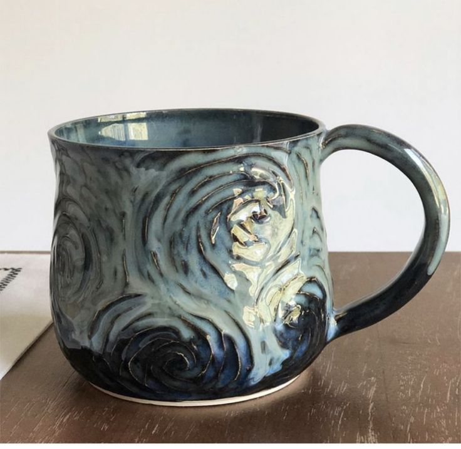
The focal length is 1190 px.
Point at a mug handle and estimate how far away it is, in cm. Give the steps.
Pixel: (428, 237)
Endpoints: (392, 312), (396, 138)
Apparent span = √((396 - 392)² + (312 - 138)²) = 174 px
Actual span ≈ 5.9 cm
Distance from the camera = focal length · actual span / apparent span = 1190 · 5.9 / 174 = 40.4 cm
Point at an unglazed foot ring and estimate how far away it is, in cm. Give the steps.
Pixel: (198, 403)
Endpoints: (91, 384), (298, 375)
Apparent span = √((298 - 91)² + (384 - 375)²) = 207 px
Actual span ≈ 7.0 cm
Distance from the camera = focal length · actual span / apparent span = 1190 · 7.0 / 207 = 40.2 cm
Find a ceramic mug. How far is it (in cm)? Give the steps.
Pixel: (208, 250)
Endpoints: (52, 275), (446, 209)
Apparent span = √((446 - 52)² + (275 - 209)²) = 399 px
Actual span ≈ 13.0 cm
Distance from the camera = focal length · actual span / apparent span = 1190 · 13.0 / 399 = 38.8 cm
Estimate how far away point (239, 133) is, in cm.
45.7
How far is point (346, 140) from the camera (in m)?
0.400
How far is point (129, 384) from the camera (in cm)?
39.3
